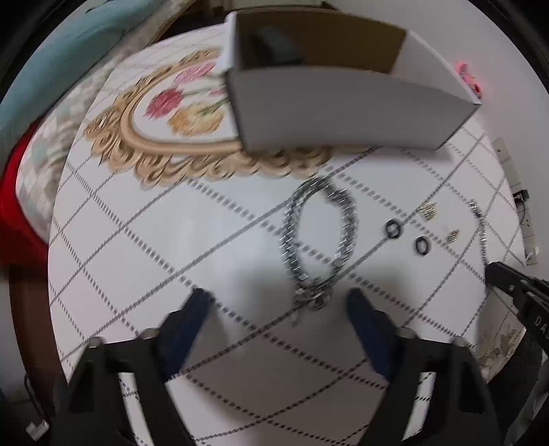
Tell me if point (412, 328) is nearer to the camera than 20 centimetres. Yes.
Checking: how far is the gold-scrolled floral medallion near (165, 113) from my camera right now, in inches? About 6.2 inches.
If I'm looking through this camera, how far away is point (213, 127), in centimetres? About 15.1 centimetres.
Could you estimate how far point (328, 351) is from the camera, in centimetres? About 11.3 centimetres.
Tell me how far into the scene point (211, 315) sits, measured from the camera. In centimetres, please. About 11.9 centimetres.
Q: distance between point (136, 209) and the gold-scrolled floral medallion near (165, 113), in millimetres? About 99 millimetres.
